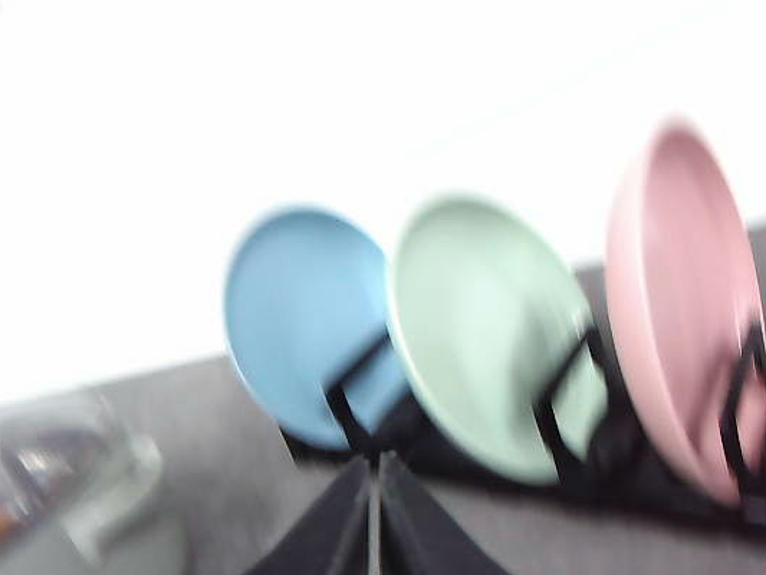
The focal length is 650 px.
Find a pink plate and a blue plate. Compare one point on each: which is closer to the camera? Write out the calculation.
Pink plate: pixel (680, 266), depth ≈ 39.8 cm
Blue plate: pixel (306, 305), depth ≈ 56.1 cm
Depths: 39.8 < 56.1
Closer: pink plate
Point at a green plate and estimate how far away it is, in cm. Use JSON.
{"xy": [489, 309], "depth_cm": 47.9}
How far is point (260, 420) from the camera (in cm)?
66.7
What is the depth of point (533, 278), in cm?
50.4
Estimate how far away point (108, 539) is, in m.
0.37
